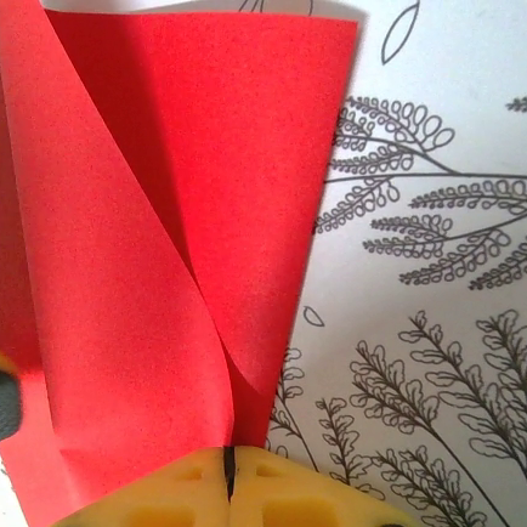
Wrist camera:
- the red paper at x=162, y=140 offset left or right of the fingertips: 1.2 centimetres left
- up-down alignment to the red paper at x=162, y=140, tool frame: 6.0 centimetres up
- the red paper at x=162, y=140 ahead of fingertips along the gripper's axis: 2.1 centimetres
